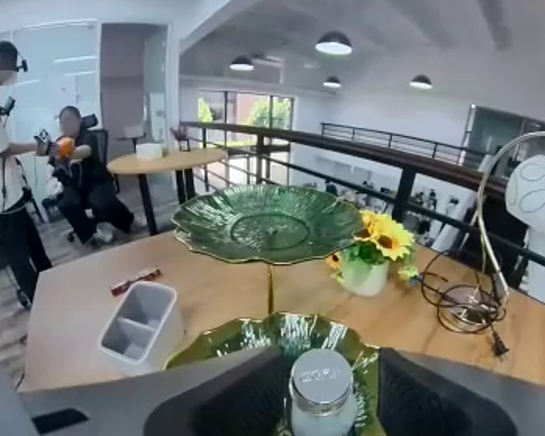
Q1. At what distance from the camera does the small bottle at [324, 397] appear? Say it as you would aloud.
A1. Nine centimetres.

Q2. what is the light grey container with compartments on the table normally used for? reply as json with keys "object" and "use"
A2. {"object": "light grey container with compartments", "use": "holding and sorting small items"}

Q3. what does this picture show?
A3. a gripper's view of a wooden table with a green tiered stand, a divided container, potted flowers and a lamp, in a bright room with a railing and two people off to the left.

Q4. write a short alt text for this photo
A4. a green two-tiered tray on a wooden table beside a small pot of yellow flowers, with people in the background.

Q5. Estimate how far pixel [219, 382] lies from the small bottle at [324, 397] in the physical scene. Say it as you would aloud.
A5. Six centimetres.

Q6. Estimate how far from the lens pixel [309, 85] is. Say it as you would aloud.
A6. Five hundred seventy-six centimetres.

